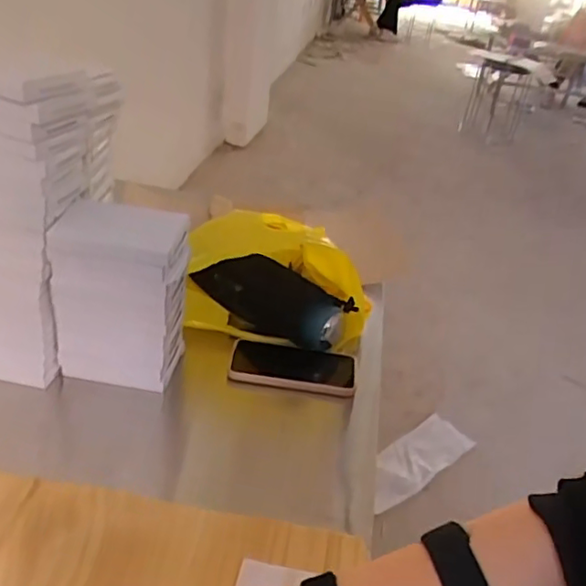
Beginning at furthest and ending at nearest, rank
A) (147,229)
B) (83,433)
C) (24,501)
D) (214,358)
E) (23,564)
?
(214,358)
(83,433)
(147,229)
(24,501)
(23,564)

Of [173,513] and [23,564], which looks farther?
[173,513]

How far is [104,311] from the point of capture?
2.168 feet

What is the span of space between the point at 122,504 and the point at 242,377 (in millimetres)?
277

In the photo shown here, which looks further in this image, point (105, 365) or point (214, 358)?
point (214, 358)

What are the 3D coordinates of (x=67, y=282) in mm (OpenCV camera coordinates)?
(-242, -10, 646)

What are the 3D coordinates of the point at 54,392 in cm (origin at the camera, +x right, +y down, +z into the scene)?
(-29.1, 12.2, 73.1)

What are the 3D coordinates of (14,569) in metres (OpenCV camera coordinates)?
(-0.210, 0.209, 0.447)

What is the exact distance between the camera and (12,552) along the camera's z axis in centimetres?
45.8

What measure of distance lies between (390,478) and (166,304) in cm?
82.6

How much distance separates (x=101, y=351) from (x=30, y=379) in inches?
3.84

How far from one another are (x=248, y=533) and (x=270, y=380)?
0.270m

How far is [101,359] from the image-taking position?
70.0 centimetres

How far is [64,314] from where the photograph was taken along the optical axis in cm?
66.9

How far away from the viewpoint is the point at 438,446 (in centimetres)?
138.6

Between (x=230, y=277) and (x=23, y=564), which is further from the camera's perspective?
(x=230, y=277)

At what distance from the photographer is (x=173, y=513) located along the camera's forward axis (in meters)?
0.507

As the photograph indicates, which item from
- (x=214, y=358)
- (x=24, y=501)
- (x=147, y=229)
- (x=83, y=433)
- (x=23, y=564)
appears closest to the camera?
(x=23, y=564)

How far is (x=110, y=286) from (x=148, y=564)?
29.6 cm

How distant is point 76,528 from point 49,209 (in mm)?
317

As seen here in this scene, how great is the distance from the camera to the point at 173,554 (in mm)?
471

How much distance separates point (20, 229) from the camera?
0.626 meters

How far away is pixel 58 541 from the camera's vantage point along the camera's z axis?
1.537 ft
